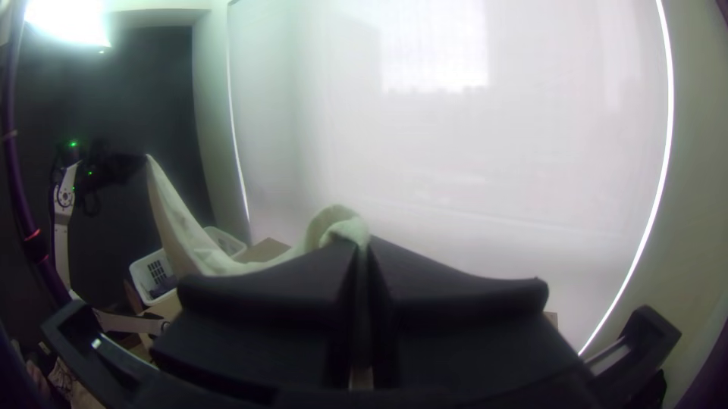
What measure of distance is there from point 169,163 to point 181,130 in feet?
0.82

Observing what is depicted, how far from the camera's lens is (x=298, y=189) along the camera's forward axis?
114.3 centimetres

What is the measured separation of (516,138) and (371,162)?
1.585 ft

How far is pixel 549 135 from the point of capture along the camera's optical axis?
58.1 centimetres

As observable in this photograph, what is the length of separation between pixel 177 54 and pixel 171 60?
0.06m

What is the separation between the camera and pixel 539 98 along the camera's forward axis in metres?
0.57

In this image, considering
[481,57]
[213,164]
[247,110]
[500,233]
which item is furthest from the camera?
[213,164]

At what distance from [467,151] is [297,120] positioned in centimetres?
66.9

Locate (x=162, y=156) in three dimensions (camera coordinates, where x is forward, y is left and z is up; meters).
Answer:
(1.384, 1.379, 0.119)

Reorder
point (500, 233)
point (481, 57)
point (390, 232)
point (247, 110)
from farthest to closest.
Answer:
point (247, 110)
point (390, 232)
point (500, 233)
point (481, 57)

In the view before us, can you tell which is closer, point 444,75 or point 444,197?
point 444,75

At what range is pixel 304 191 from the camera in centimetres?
112.5

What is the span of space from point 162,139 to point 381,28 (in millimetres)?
1581

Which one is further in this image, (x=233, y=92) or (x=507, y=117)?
(x=233, y=92)

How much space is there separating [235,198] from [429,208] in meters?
1.22

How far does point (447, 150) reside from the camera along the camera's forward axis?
0.76m

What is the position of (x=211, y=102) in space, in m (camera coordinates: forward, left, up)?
(1.375, 0.953, 0.443)

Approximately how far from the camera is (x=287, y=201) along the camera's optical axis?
1210mm

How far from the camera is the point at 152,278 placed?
0.88 metres

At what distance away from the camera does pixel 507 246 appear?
28.75 inches

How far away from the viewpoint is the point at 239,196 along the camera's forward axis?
1461 mm

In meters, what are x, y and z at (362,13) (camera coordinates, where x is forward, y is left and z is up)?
(0.752, 0.009, 0.537)
